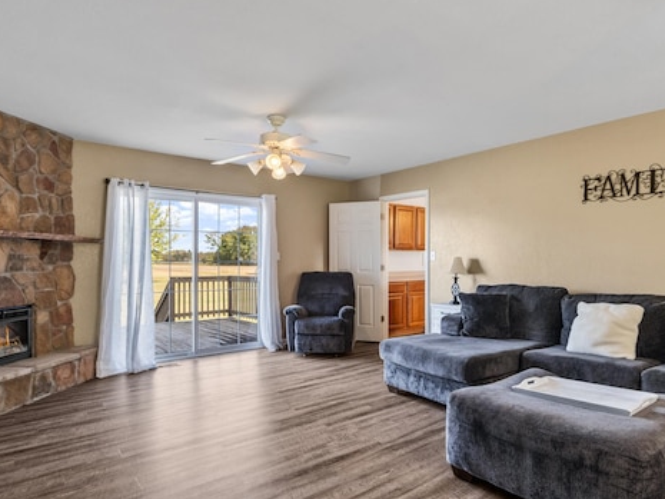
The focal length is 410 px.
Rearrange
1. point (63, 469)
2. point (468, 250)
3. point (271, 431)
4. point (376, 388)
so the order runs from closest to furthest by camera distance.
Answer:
point (63, 469), point (271, 431), point (376, 388), point (468, 250)

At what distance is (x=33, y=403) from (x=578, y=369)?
4549 millimetres

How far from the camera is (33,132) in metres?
4.26

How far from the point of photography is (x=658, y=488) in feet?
5.28

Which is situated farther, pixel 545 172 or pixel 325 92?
pixel 545 172

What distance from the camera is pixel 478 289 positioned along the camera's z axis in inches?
182

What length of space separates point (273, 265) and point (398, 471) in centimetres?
380

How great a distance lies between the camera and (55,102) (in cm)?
362

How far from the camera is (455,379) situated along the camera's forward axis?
3.23m

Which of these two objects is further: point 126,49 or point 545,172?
point 545,172

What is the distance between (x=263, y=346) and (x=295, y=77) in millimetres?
3959

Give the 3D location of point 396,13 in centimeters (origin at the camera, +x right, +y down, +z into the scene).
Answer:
(35, -125, 222)

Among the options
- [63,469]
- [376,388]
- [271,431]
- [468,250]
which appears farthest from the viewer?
[468,250]

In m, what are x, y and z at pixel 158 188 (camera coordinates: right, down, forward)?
(-2.10, -0.74, 5.19)

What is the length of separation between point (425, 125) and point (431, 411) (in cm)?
263

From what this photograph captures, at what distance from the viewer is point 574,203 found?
4.05 metres

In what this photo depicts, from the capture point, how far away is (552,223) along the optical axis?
422cm

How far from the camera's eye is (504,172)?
468cm

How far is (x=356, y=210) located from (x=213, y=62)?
12.4ft

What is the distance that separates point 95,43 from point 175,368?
3520 mm

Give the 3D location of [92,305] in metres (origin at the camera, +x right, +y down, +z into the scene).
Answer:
(-2.66, 0.63, 4.78)

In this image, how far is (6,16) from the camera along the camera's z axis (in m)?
2.37

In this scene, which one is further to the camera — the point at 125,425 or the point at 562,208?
the point at 562,208
